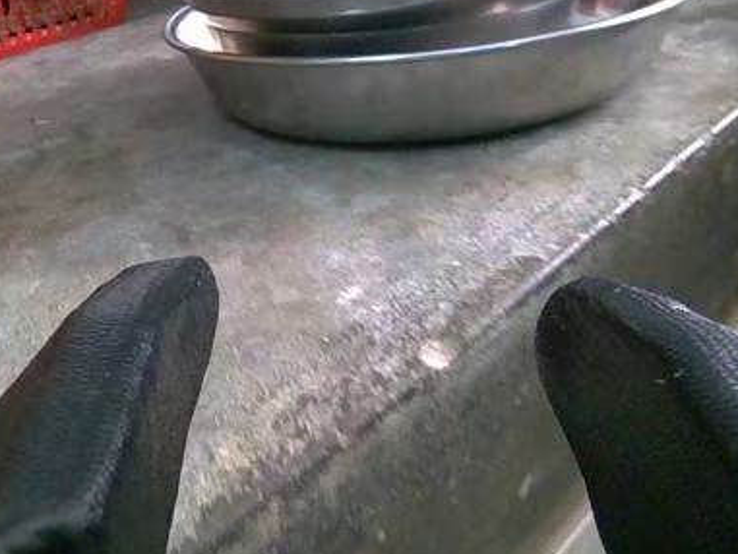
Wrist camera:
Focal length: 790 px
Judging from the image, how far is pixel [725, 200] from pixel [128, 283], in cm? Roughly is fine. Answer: Close to 20 cm.
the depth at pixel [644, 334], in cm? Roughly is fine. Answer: Approximately 8 cm.
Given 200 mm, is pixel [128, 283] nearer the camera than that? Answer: yes
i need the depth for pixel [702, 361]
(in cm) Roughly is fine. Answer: Approximately 7 cm.
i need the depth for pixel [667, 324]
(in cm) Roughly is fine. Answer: 8 cm, roughly.
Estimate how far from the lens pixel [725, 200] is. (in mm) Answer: I'd say 241 mm.
